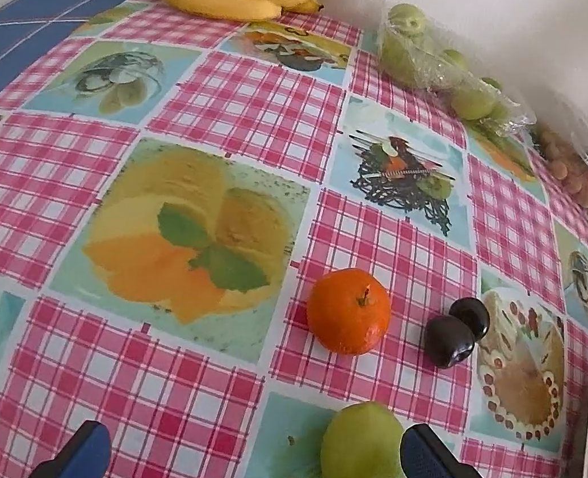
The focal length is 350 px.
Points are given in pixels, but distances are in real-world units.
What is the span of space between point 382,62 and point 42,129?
308mm

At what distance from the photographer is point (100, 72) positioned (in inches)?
9.36

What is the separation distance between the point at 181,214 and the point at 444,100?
11.70 inches

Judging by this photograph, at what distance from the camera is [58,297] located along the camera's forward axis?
141 mm

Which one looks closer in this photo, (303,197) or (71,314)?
(71,314)

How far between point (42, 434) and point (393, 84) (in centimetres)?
39.5

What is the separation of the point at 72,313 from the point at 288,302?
0.352ft

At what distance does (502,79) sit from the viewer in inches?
14.23

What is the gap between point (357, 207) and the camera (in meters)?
0.219

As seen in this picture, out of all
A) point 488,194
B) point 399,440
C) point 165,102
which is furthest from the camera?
point 488,194

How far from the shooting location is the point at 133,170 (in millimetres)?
191

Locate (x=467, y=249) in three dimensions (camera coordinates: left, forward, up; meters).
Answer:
(-0.125, 0.231, -0.001)

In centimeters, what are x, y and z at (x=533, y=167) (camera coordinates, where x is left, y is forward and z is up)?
(-29.1, 35.0, 10.6)

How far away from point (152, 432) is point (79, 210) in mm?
126

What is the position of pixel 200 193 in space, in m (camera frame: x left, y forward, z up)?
(0.052, 0.192, 0.027)

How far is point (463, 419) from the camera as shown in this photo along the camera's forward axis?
165 mm

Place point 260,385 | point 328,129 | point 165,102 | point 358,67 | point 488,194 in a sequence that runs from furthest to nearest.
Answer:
point 358,67
point 488,194
point 328,129
point 165,102
point 260,385

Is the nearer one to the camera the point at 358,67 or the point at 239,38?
the point at 239,38

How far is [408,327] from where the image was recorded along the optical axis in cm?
18.4

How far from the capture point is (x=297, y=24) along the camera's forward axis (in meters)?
0.361

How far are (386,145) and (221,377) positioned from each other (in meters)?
0.209

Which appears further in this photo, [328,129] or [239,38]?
[239,38]

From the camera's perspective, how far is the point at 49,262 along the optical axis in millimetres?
148
